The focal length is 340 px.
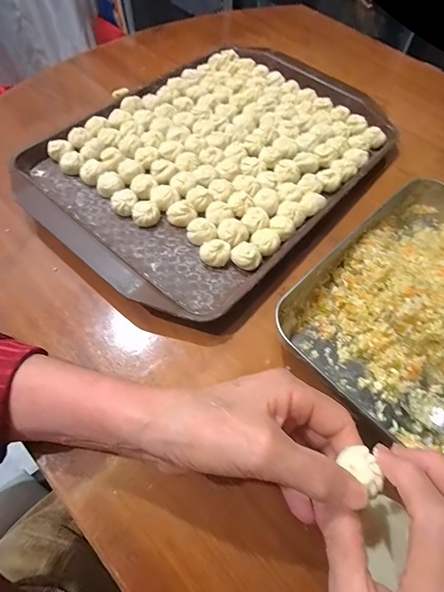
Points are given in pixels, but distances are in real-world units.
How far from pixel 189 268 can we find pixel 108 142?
19.4cm

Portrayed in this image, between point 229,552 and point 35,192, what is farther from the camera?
point 35,192

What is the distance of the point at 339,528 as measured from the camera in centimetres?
18.6

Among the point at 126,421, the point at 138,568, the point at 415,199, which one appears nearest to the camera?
the point at 126,421

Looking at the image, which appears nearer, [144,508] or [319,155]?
[144,508]

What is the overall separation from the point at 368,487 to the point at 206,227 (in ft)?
0.808

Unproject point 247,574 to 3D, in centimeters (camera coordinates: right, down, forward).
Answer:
(1.7, 18.9, 23.4)

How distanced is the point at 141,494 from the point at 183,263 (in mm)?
197

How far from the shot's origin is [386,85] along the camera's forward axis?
24.59 inches

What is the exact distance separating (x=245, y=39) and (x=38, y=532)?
2.745 ft

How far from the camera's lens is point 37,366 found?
226 millimetres

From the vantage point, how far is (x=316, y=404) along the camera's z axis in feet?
0.689

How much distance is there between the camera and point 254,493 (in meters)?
0.253

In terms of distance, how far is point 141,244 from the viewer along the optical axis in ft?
1.139

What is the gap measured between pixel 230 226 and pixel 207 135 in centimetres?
14.7

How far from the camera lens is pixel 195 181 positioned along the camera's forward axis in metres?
0.375

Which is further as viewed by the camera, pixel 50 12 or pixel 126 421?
pixel 50 12

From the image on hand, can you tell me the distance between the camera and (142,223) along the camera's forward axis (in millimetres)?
349

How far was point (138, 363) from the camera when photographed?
0.295 metres

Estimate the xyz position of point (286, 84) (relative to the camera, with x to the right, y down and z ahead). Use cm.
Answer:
(9.0, -29.7, 48.4)

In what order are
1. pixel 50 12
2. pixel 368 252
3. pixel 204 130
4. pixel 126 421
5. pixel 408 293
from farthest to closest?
1. pixel 50 12
2. pixel 204 130
3. pixel 368 252
4. pixel 408 293
5. pixel 126 421

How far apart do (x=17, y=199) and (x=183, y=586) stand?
1.186 feet

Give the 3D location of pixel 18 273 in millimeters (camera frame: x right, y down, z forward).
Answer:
(-200, -22, 340)
